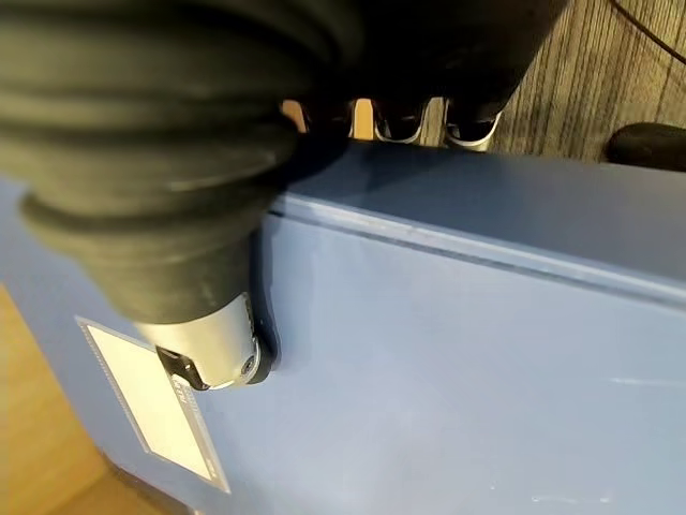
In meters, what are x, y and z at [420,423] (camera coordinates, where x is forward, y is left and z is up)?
(0.087, -0.024, -0.039)

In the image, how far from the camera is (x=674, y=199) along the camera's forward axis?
6.6 centimetres

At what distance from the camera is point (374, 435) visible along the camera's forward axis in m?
0.097

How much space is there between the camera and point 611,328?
56 millimetres

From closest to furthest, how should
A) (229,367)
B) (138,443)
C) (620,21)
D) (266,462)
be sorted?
(229,367) < (266,462) < (138,443) < (620,21)

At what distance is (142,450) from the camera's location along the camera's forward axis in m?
0.184

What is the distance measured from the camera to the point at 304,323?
8.8 centimetres

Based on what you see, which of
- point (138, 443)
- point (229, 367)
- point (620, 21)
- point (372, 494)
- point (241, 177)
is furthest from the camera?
point (620, 21)

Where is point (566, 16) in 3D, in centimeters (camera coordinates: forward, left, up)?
(46.7, -33.8, 35.9)

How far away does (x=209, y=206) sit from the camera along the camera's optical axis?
0.062m

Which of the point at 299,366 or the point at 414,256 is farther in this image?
the point at 299,366

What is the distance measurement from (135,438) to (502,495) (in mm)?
176

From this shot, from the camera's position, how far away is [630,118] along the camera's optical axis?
47.4 cm

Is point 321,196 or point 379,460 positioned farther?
point 379,460

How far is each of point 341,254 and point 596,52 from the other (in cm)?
62.4

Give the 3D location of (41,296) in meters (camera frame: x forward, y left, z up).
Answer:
(0.144, 0.122, -0.010)

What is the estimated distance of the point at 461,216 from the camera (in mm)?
63

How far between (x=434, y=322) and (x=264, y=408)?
0.241 ft

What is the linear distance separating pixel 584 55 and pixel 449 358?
0.619 meters

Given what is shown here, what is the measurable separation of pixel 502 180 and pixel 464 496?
8.7cm

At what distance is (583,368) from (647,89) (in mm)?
618

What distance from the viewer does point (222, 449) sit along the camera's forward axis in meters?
0.143

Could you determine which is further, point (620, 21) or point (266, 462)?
point (620, 21)
